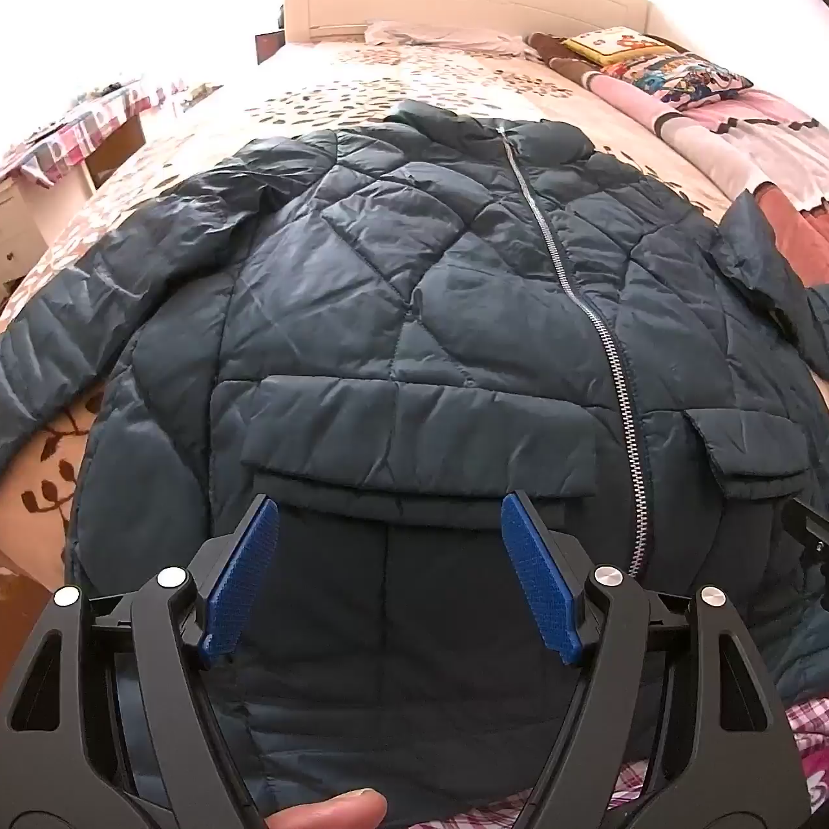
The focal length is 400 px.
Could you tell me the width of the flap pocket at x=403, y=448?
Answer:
Roughly 5.6 cm.
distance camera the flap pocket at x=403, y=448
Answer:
Roughly 14.9 cm.
